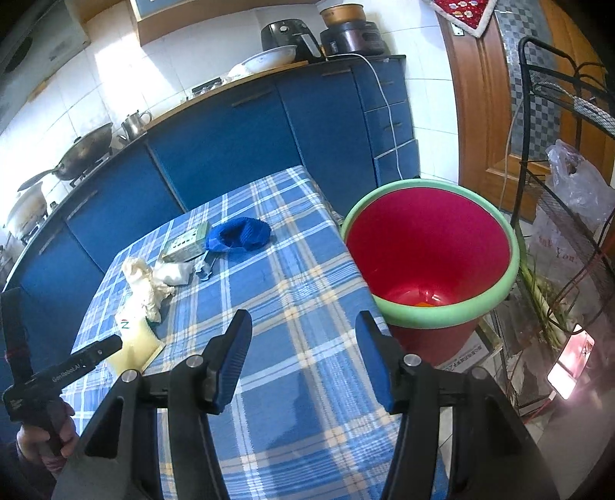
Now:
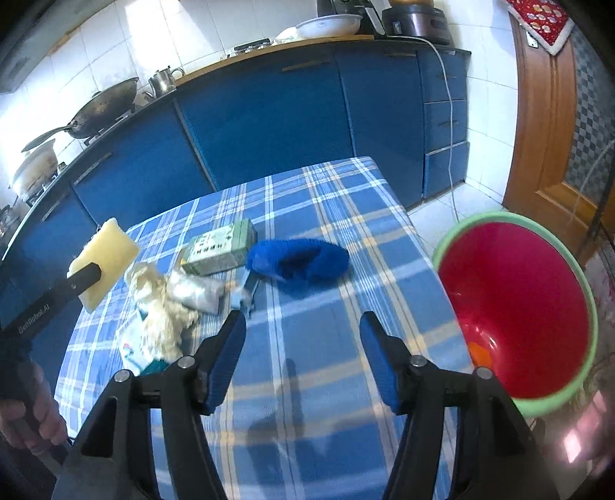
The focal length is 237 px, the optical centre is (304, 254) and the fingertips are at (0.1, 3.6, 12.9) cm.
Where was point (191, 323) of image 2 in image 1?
[169, 294]
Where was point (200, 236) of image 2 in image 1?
[174, 239]
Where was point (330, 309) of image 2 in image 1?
[259, 263]
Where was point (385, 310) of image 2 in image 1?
[295, 256]
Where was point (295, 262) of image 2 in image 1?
[232, 233]
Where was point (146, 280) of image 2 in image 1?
[137, 268]
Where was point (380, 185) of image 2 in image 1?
[304, 183]
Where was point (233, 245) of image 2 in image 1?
[197, 238]
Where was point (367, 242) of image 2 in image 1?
[288, 220]
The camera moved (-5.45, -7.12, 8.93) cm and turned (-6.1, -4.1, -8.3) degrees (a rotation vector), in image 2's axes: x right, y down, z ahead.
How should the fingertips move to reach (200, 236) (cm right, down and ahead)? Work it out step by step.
Same point in image 1: (174, 239)
Lens distortion: too large to triangulate
Depth by eye ≈ 28.0 cm
Right of the camera ≈ -13.4 cm
Down from the camera ≈ -2.3 cm
Offset = (right, down, depth) − fingertips = (-13.4, -2.3, 28.0) − (0.1, 3.6, 12.9) = (-13.5, -5.9, 15.1) cm
Between the fingers? no
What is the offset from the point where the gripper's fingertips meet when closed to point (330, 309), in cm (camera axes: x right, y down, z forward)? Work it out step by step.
Same point in image 1: (259, 263)
Lens distortion: small
Corrected for the turn = (259, 263) rotated by (6.1, 4.1, 8.3) degrees = (277, 233)
Parallax in y = 233 − 309 = -76 px
Pixels from centre = 233 − 254 = -21 px
Depth = (focal length × move down − pixels from centre × move ahead) / parallax = (237 × (-7.12) − (-21) × 8.93) / (-76) = (-1687.44 − (-187.53)) / (-76) = -1499.91 / (-76) = 19.7 cm
Right of the camera = (x − centre x) × depth / focal length = (330 − 304) × 19.7 / 237 = 2.2 cm
Down from the camera = (y − centre y) × depth / focal length = (309 − 254) × 19.7 / 237 = 4.6 cm
Offset = (right, down, depth) − fingertips = (2.2, 4.6, 19.7) − (0.1, 3.6, 12.9) = (2.1, 1.0, 6.8) cm
Between the fingers? no
